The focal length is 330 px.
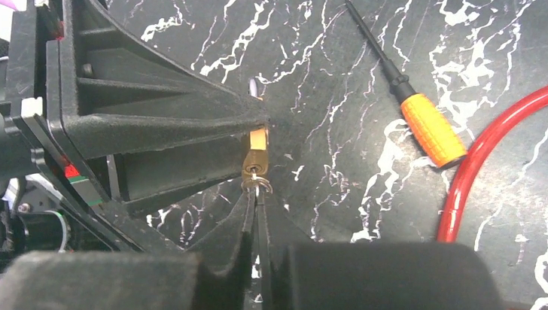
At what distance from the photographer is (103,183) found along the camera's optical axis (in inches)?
5.75

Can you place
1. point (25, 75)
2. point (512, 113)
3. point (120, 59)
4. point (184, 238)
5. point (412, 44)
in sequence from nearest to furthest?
point (25, 75), point (120, 59), point (512, 113), point (412, 44), point (184, 238)

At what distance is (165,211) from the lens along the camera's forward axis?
1.198 feet

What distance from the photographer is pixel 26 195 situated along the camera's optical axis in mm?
437

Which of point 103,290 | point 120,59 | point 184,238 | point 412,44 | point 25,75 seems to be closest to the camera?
point 103,290

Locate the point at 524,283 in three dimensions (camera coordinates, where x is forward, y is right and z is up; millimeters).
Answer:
(248, 187, -96)

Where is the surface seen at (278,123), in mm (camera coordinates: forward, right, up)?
(332, 4, 32)

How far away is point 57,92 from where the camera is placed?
0.378 feet

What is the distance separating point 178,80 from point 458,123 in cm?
23.5

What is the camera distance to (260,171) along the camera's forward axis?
155mm

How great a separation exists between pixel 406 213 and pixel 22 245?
0.39 metres

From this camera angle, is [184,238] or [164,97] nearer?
[164,97]

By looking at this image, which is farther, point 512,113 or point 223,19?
point 223,19

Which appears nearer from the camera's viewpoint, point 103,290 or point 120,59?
point 103,290

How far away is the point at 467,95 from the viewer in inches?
10.94

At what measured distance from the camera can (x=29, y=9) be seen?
0.15 metres

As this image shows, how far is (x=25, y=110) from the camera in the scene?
108mm

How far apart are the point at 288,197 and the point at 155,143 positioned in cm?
20.2

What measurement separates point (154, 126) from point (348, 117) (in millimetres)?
219

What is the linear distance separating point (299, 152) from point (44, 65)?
0.747 feet

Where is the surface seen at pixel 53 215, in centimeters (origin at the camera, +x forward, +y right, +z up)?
(38.7, -27.2, -7.5)

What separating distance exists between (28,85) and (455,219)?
281mm

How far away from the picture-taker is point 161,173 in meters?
0.17
